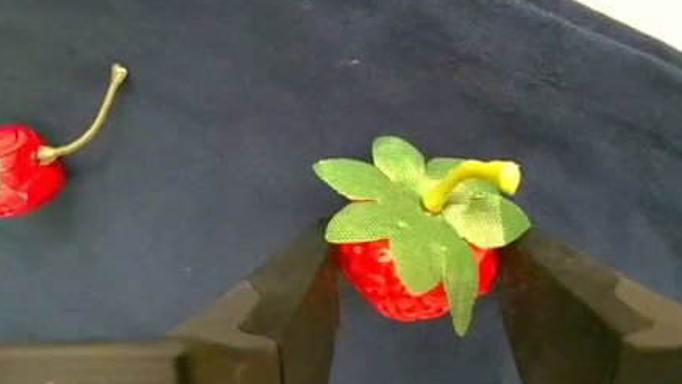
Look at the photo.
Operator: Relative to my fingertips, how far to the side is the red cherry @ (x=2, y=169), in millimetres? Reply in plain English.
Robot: I need to move sideways to line up with the red cherry @ (x=2, y=169), and the move is 101 mm left.
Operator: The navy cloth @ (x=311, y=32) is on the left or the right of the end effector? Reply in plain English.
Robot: In this image, the navy cloth @ (x=311, y=32) sits on the gripper's left.
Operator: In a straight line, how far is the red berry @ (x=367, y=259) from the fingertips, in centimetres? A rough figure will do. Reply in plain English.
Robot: The separation between the fingertips and the red berry @ (x=367, y=259) measures 2 cm.
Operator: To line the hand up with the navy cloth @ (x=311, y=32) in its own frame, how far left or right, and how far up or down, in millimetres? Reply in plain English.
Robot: The in-plane displacement from the gripper axis to the navy cloth @ (x=311, y=32) amounts to 24 mm left and 41 mm up.
